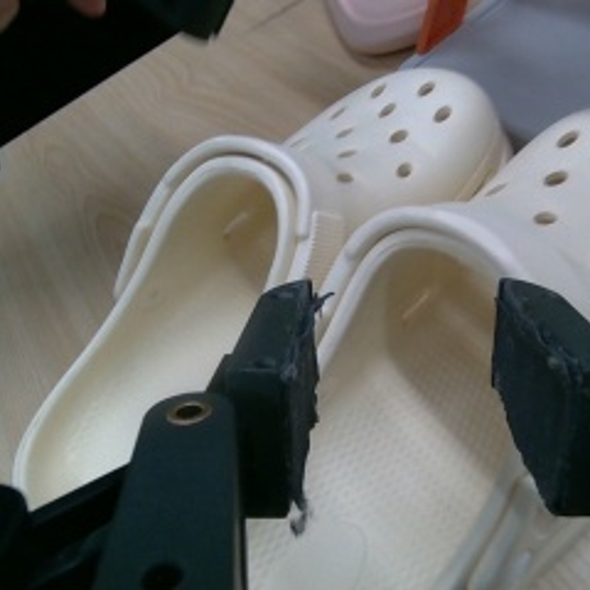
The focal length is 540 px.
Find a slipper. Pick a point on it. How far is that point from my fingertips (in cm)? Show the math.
Where the fingertips would meet: pixel (404, 335), depth ~ 11.2 cm
Slipper: pixel (384, 170), depth ~ 21.0 cm
Forward = object depth - fingertip depth = 21.0 - 11.2 = 9.8 cm
Right of the fingertips ~ 0.0 cm
Down from the fingertips ~ -5.8 cm
Straight-line distance = sqrt(forward**2 + right**2 + down**2) = sqrt(9.8**2 + 0.0**2 + (-5.8)**2) = 11.4 cm
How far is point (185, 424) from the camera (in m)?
0.069
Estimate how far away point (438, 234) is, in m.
0.137
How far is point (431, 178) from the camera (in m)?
0.216
